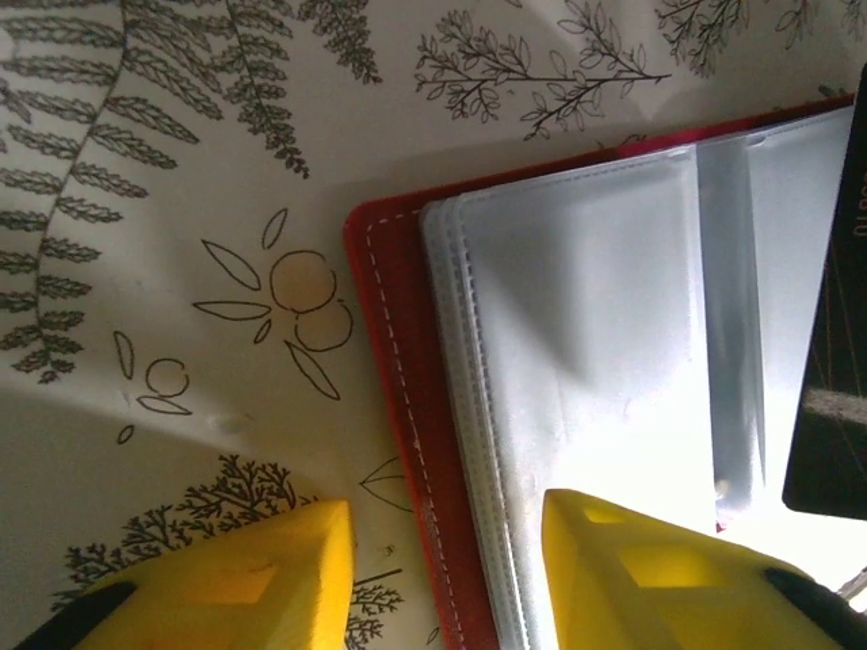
[request] Which way across the photo must the red card holder at column 381, row 233 be dragged so that it reaches the black VIP credit card at column 827, row 474? Answer right or left.
[reply] right
[request] Going by the picture alone, is the red card holder at column 381, row 233 up or down from the black VIP credit card at column 827, row 474? One word.
[reply] up
